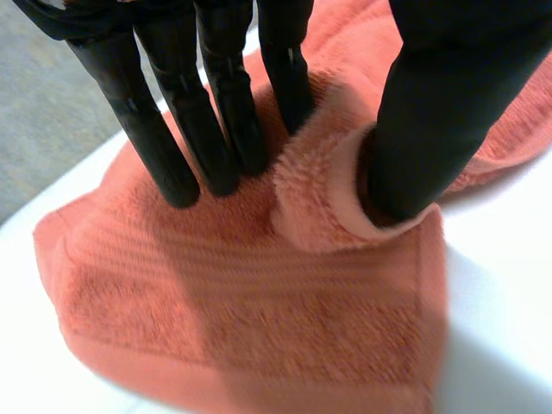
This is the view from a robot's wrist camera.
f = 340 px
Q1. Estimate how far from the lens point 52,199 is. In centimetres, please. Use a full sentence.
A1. Along the camera's viewing axis, point 52,199 is 49.2 centimetres out.

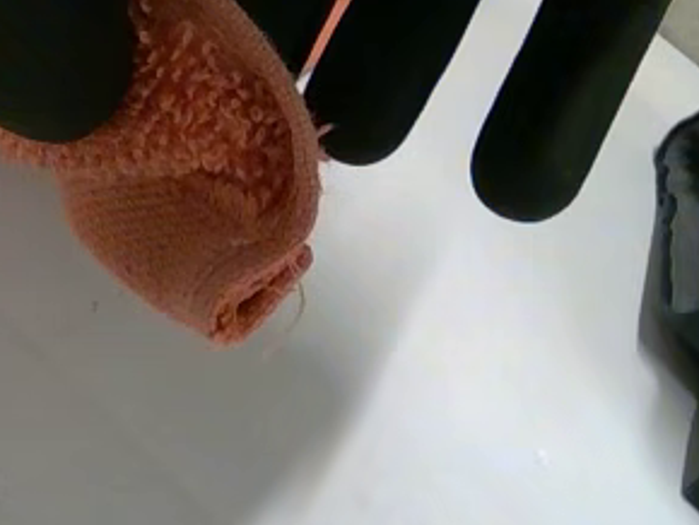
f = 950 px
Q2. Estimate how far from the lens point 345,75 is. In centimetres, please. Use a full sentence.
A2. Along the camera's viewing axis, point 345,75 is 12.8 centimetres out.

